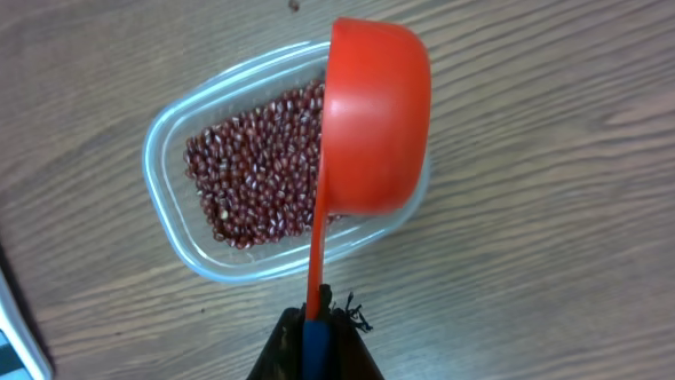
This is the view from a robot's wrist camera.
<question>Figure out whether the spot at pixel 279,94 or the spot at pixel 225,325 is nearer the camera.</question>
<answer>spot at pixel 279,94</answer>
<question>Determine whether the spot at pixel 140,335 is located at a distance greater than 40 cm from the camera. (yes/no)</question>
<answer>no</answer>
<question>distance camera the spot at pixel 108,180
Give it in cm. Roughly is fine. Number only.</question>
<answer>29</answer>
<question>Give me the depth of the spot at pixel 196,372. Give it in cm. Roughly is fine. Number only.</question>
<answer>30</answer>
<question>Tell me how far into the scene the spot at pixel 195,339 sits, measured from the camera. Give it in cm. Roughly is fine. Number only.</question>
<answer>30</answer>
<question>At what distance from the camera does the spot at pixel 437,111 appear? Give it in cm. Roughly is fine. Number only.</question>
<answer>27</answer>
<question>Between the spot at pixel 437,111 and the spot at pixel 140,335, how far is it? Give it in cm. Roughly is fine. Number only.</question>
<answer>30</answer>
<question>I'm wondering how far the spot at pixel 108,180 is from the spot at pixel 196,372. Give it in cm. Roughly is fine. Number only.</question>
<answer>17</answer>
